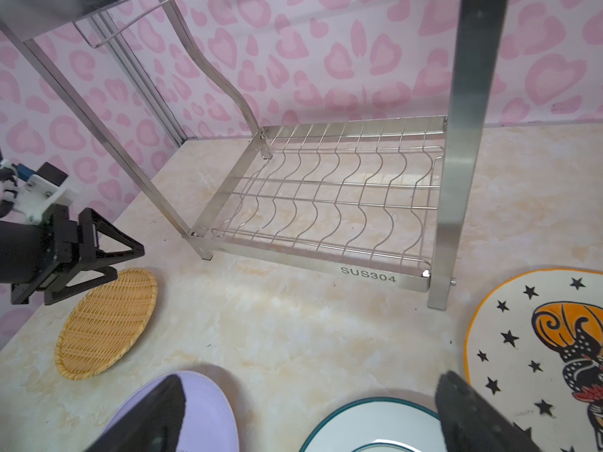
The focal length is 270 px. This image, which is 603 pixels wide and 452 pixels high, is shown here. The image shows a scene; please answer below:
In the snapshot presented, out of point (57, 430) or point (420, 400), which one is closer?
point (420, 400)

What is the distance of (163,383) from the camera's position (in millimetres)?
87

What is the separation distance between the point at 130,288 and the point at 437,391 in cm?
53.5

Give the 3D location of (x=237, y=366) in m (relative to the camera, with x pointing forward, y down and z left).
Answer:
(0.357, 0.174, 0.085)

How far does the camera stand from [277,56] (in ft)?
1.92

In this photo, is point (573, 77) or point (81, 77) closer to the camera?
point (573, 77)

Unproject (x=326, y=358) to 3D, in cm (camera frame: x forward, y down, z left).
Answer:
(32.8, 15.2, -3.0)

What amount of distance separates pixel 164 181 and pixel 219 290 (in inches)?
16.33

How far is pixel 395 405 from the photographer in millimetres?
260

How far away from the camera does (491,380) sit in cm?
25.6

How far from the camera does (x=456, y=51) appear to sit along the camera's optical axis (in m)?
0.14

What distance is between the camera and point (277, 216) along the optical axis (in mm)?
510

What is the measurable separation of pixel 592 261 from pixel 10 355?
90.4 cm

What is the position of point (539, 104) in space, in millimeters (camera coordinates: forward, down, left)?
(466, -195, -409)

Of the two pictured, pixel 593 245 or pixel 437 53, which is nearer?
pixel 593 245

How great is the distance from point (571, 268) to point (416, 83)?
0.38 metres

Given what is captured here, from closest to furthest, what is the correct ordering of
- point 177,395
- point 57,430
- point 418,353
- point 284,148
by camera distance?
1. point 177,395
2. point 418,353
3. point 57,430
4. point 284,148

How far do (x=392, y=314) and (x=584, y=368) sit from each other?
0.18m

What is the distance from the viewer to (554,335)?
26.5 cm

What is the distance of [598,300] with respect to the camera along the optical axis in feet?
0.88

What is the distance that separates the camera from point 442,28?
0.45m

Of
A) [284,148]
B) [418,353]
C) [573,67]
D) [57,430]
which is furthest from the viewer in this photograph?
[284,148]

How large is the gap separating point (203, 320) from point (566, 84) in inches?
26.41
